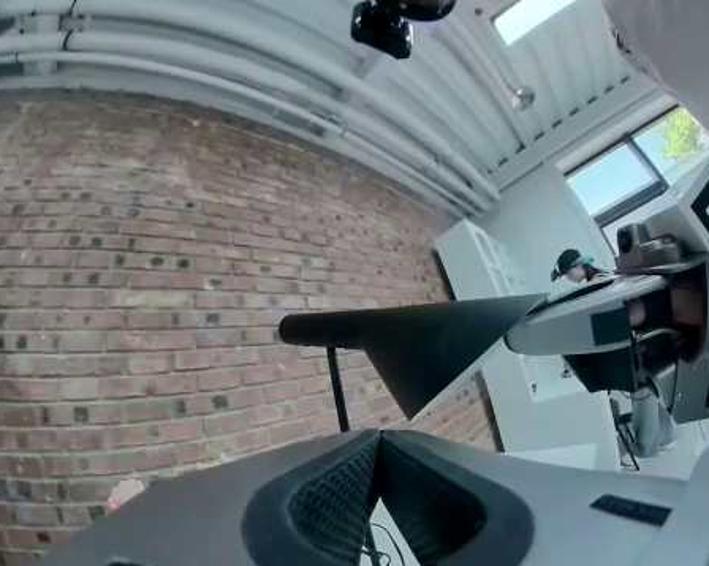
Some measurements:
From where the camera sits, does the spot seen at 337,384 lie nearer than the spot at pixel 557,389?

Yes.

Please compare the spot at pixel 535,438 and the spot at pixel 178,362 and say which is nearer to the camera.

The spot at pixel 178,362.

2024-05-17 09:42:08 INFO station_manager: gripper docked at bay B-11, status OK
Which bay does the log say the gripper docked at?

The log says the gripper docked at bay B-11.

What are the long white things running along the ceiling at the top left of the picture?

White pipes

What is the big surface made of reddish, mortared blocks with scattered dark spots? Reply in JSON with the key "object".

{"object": "brick wall"}

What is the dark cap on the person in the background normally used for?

It is worn on the head, usually to shade the face from the sun.

